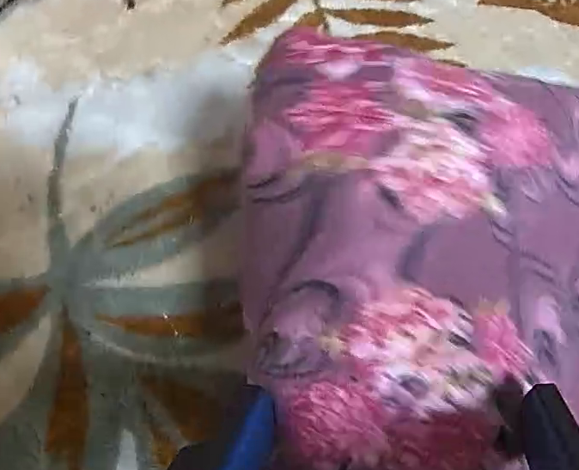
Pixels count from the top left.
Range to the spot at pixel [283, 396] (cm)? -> 11.7 centimetres.
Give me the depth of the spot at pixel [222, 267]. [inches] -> 6.8 inches.
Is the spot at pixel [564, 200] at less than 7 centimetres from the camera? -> No.
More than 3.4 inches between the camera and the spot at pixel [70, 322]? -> Yes.
